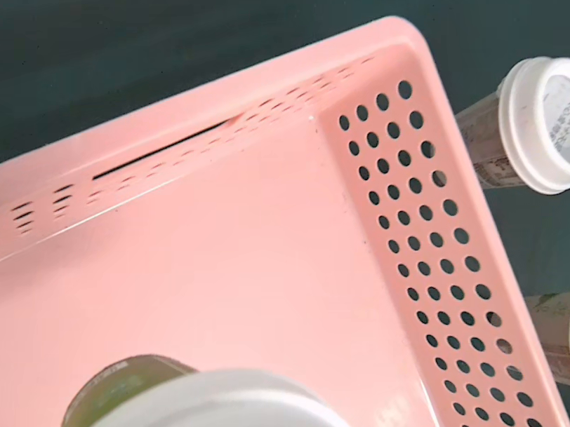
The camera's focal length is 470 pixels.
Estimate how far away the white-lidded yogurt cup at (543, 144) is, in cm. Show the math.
Physical size ≈ 6.8 cm
Opposite edges: (514, 66), (561, 191)
Size in pixels = √((561 − 514)² + (191 − 66)²) = 134 px
Depth = focal length × physical size / size in pixels = 470 × 6.8 / 134 = 23.9 cm
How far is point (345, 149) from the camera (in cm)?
26.9
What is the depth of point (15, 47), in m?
0.220
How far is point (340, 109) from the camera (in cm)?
26.2
